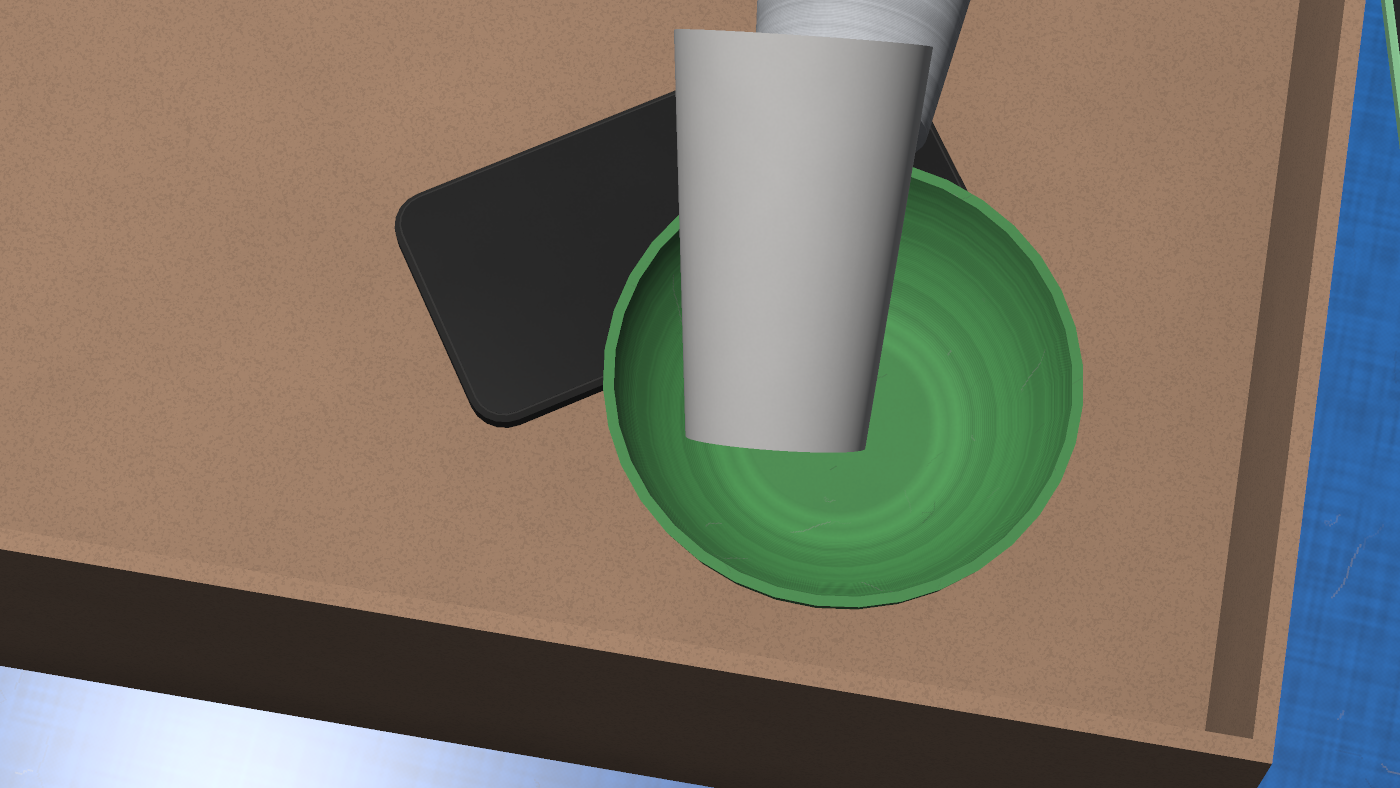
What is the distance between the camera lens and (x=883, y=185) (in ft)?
3.139

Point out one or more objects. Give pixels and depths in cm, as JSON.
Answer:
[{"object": "cup", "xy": [790, 229], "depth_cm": 94.8}]

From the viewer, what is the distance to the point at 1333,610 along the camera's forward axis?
102.6 cm

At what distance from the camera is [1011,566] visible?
102.7 centimetres

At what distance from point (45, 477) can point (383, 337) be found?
104 millimetres

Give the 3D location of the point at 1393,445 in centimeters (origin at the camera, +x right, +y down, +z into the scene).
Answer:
(19.9, 1.5, 104.3)

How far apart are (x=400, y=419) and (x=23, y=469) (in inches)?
4.26

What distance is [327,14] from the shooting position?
1.085 m

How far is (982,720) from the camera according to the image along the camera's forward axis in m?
0.896

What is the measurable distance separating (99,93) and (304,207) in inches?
2.84

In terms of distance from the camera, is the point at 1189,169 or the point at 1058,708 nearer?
the point at 1058,708

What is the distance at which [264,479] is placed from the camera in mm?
1035

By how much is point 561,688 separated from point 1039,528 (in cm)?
16.7

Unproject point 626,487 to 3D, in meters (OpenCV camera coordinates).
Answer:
(-0.021, 0.027, 1.035)

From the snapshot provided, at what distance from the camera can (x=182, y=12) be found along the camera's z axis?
1085mm

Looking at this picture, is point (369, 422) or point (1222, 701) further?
point (369, 422)

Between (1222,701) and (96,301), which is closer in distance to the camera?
(1222,701)

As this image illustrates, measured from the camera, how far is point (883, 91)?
950mm
